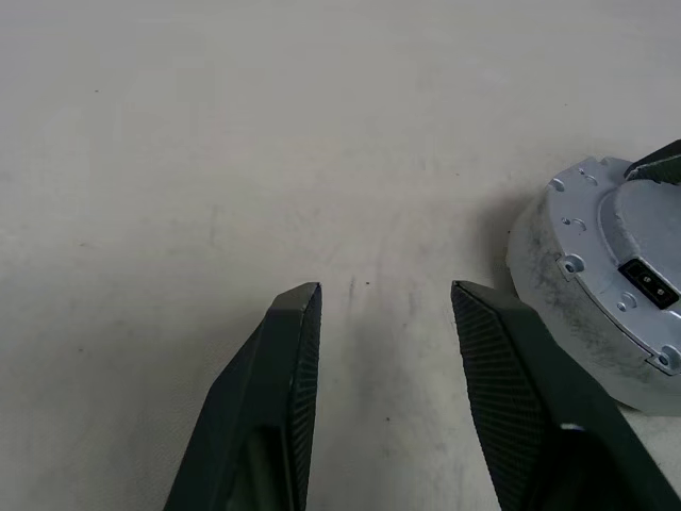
Q1. Quick one: depth of the motor housing at (580, 308)? (Unit: cm)
A1. 12.1

Q2. Depth order question: does the surface at (10, 381) come after the surface at (560, 210) going away from the camera? (Y/N)
A2. N

Q3. distance the motor housing at (580, 308) and the surface at (10, 381)
(Unit: cm)
A3. 15.5

Q4. How much distance separates the camera from the surface at (467, 163)? (Unit: cm)
A4. 18.3

Q5. Would you say the surface at (7, 238) sits under 5cm away from the camera? (Y/N)
A5. N

Q6. Report the depth value at the surface at (380, 479). (Unit: cm)
A6. 10.4

Q7. How far back from the lens is the surface at (179, 289)? (Unit: cm)
A7. 12.7

Q8. What's the depth to the surface at (467, 160)? (Unit: cm)
A8. 18.3

